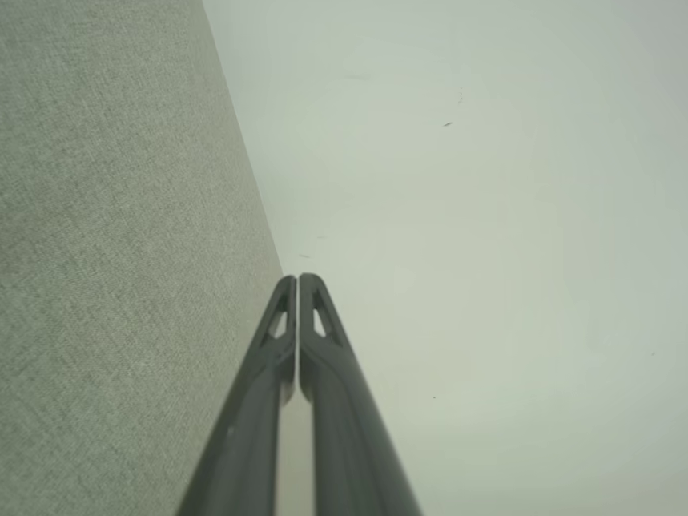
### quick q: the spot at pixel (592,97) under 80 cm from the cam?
yes

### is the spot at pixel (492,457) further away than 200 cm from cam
no

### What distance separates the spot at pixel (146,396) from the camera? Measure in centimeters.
18.5 cm

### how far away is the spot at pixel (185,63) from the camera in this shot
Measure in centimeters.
27.4 cm

